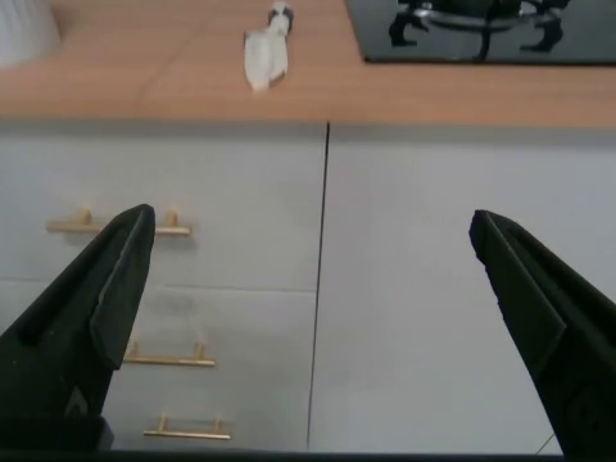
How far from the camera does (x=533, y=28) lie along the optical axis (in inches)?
19.49

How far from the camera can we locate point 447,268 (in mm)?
469

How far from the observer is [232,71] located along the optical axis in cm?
38.0

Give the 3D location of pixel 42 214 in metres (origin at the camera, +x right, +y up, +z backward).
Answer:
(-0.272, 0.016, -0.416)

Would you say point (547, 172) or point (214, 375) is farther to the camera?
point (214, 375)

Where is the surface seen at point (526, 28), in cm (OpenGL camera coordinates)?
(25.1, 23.3, -49.5)

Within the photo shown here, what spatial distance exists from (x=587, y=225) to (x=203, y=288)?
0.410 m

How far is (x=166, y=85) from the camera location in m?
0.352

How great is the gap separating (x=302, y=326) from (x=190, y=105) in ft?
1.040

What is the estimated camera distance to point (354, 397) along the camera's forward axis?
0.663 meters

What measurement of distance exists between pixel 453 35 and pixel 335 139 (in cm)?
22.1

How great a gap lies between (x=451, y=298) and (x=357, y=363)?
0.174 metres

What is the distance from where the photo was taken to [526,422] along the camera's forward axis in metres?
0.747

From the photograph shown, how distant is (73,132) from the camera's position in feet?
1.156

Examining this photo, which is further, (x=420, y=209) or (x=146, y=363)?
(x=146, y=363)

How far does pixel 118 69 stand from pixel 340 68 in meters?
0.206

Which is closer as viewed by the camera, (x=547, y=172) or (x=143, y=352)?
(x=547, y=172)

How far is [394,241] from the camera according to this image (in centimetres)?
44.1

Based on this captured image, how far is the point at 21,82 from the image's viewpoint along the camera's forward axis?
13.79 inches

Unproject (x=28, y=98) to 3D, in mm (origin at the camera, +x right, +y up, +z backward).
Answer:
(-227, 108, -327)

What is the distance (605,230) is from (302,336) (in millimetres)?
357
